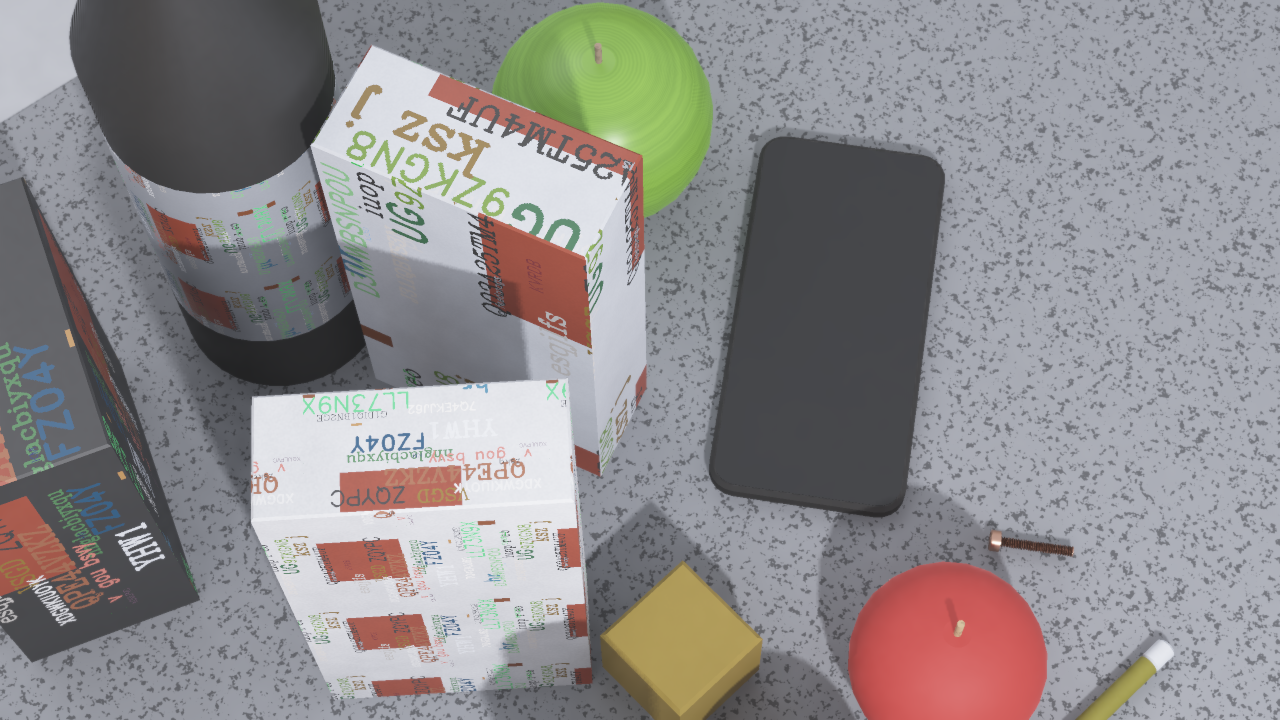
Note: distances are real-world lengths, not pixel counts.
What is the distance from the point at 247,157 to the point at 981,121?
0.320m

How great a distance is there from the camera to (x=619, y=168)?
697 mm

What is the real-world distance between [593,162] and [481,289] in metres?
0.067

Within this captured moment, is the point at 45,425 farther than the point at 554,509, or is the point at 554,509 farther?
the point at 45,425

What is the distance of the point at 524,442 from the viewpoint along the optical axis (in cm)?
65.7

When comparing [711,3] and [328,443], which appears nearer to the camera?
[328,443]

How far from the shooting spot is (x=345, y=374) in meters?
0.863

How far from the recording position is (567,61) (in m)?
0.830

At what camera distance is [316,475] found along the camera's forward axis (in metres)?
0.653

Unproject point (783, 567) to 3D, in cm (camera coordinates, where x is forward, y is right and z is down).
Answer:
(83.1, 5.1, 7.4)

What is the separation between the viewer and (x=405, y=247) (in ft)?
2.423

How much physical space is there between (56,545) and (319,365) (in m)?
0.143

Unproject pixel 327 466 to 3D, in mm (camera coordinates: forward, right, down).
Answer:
(654, -88, 30)

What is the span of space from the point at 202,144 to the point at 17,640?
0.205 meters

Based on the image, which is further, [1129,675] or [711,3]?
[711,3]

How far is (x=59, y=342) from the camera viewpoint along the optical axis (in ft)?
2.321

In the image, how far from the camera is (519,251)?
2.300ft

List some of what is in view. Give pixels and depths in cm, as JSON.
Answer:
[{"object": "bolt", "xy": [1026, 545], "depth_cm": 82.7}, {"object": "phone", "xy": [829, 328], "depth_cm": 86.0}]
